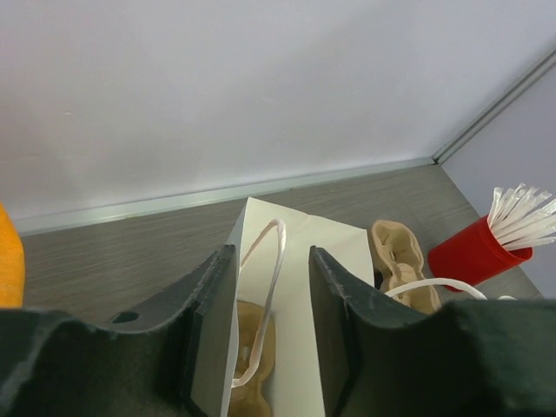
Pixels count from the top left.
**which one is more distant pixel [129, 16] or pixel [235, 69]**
pixel [235, 69]

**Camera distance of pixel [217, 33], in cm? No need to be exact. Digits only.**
37

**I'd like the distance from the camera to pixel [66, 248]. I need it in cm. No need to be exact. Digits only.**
46

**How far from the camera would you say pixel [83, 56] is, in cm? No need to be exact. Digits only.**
33

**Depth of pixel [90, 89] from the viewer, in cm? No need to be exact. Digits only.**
36

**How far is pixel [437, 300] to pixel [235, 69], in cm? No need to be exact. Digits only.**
49

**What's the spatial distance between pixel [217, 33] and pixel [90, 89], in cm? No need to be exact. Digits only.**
15

